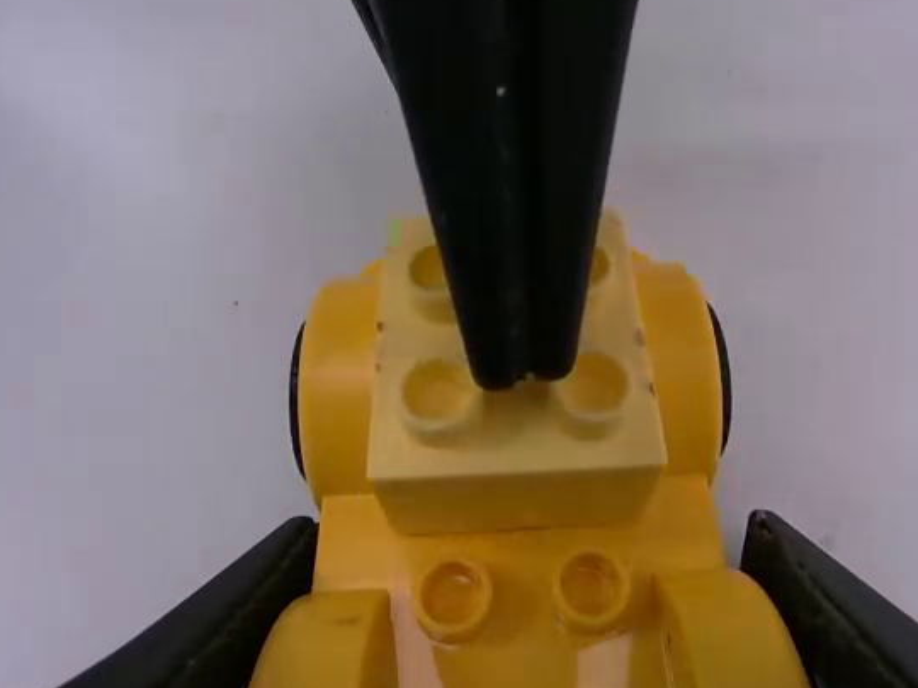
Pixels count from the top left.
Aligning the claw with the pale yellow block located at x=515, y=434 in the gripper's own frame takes 0 cm to the left and 3 cm up.
